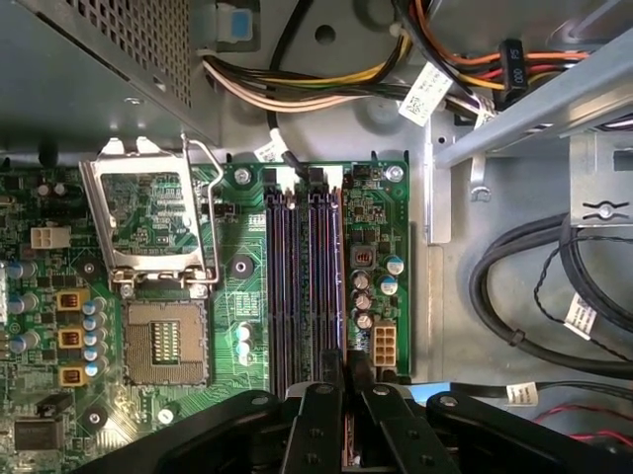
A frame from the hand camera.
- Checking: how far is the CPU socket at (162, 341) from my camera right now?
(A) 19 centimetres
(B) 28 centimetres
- A
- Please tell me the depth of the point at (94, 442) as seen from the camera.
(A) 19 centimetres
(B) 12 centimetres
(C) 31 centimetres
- A
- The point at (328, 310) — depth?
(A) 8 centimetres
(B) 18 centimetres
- B
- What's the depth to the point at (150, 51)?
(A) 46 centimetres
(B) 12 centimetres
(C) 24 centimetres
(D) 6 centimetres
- B
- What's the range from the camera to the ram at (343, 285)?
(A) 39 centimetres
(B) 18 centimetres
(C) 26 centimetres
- B
